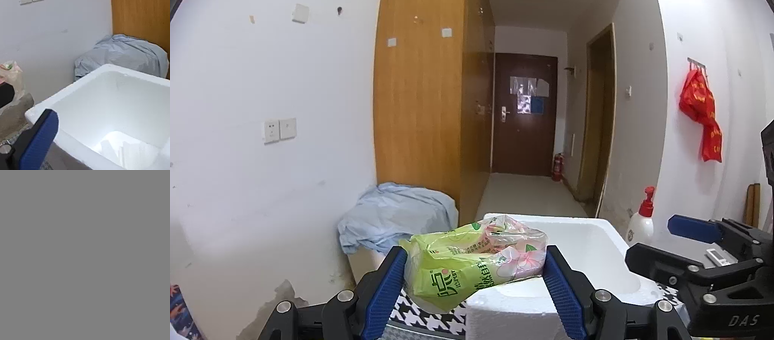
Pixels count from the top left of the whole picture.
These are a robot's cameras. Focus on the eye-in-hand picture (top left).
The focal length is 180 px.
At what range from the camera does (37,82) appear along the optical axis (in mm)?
1227

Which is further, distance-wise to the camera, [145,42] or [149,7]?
[145,42]

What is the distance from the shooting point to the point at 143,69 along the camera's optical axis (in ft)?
3.84

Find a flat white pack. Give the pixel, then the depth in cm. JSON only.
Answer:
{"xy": [125, 149], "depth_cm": 31.6}

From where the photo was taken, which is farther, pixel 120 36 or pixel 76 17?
pixel 120 36

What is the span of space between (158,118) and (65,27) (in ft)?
3.60

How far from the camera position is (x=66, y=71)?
54.28 inches

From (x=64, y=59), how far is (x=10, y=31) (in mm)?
475

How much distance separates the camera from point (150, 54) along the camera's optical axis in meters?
1.24

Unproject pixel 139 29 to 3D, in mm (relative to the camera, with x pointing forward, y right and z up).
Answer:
(1388, 448, 456)

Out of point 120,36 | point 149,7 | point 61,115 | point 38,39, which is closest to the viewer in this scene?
point 61,115

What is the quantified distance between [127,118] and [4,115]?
3.331 ft

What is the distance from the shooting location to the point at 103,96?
1.001 ft

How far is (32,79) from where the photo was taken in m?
1.19

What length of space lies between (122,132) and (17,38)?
906mm

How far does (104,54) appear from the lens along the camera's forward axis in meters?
1.34

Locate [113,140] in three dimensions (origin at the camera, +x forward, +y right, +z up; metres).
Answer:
(0.342, 0.052, -0.111)

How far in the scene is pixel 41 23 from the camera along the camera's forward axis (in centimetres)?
109.8
